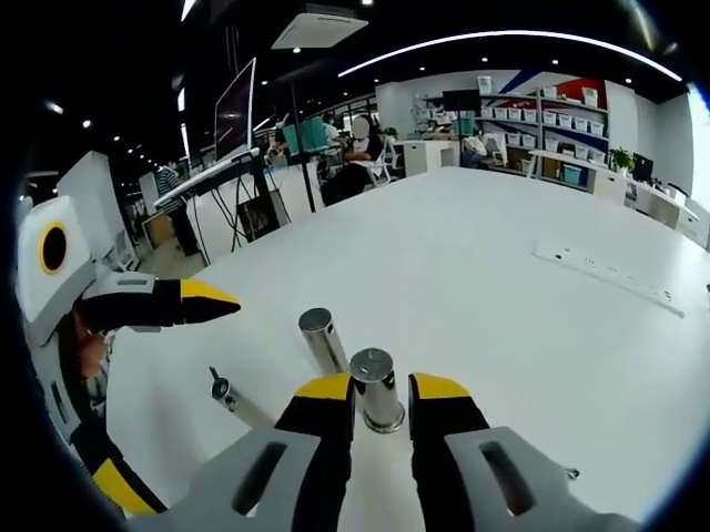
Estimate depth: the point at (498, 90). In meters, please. Maybe 3.212 m.
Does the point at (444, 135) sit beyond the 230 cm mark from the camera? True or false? True
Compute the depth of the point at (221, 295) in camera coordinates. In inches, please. Around 5.7 in.
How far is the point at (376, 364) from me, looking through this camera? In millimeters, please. The camera is 101 mm from the point at (376, 364).
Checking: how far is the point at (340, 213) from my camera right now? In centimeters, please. Its depth is about 48.2 cm.
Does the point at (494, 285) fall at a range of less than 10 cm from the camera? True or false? False
